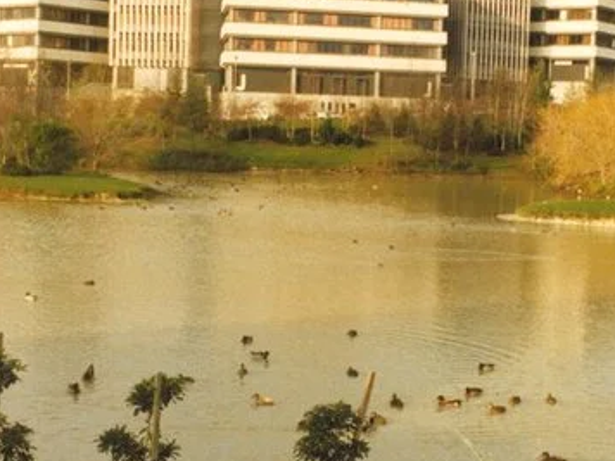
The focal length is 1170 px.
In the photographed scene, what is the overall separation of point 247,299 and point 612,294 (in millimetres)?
10446

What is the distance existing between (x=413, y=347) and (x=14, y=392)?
841 centimetres

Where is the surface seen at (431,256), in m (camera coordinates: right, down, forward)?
(4.17, 0.87, 39.37)

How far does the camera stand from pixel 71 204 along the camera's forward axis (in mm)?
53646

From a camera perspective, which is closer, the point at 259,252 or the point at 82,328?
the point at 82,328

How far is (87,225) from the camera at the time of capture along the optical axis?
45.2 metres

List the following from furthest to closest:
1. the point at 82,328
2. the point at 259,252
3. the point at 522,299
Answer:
the point at 259,252 > the point at 522,299 > the point at 82,328

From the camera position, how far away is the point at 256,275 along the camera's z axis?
110ft

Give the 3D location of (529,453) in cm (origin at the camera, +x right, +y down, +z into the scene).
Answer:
(317, 320, 1652)

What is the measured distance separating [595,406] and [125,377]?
8.03 m

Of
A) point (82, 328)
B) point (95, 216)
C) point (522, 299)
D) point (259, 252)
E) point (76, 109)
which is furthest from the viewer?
point (76, 109)

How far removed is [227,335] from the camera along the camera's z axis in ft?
80.6

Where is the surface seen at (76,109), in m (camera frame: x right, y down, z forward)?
(-14.15, -7.46, 74.40)

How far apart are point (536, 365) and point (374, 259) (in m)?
15.4

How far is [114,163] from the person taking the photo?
78.3 metres

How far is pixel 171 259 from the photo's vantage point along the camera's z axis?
36027mm

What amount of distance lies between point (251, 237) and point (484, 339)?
61.0 feet

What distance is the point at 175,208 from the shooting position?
52983mm

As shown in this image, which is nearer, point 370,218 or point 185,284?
point 185,284

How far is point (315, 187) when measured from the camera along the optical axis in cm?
6955

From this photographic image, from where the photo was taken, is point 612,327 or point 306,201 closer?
point 612,327

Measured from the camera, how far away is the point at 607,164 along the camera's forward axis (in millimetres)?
61819

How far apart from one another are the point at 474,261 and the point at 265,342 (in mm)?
16016
